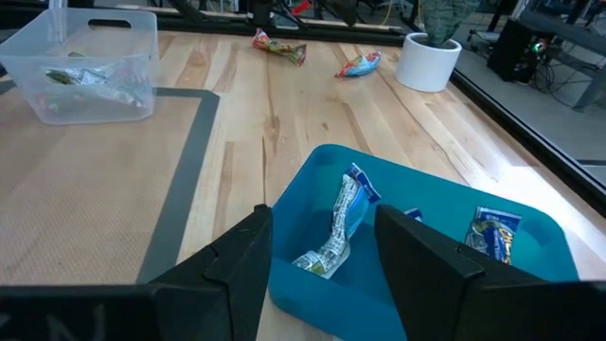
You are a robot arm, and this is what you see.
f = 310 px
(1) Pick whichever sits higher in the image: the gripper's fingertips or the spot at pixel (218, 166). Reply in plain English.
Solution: The spot at pixel (218, 166) is higher in the image.
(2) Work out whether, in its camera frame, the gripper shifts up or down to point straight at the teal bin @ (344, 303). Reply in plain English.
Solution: From the wrist cam's viewpoint, getting the tool on the teal bin @ (344, 303) means going down.
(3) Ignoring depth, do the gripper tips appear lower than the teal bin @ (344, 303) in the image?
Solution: No.
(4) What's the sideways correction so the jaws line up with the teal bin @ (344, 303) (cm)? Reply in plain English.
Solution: The lateral move that lines the hand up with the teal bin @ (344, 303) is 1.4 cm to the right.
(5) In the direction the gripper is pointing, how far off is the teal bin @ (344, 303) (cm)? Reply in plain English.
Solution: The axial distance from the jaws to the teal bin @ (344, 303) is 4.1 cm.
